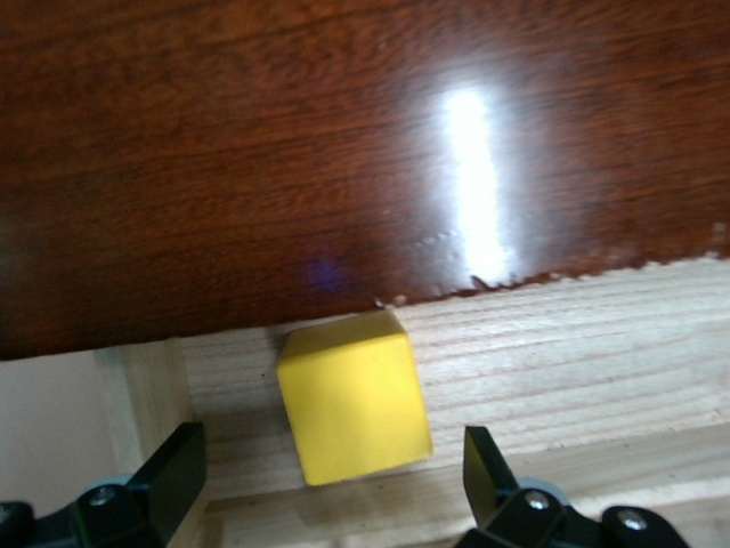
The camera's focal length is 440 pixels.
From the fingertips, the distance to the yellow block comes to 22 mm.
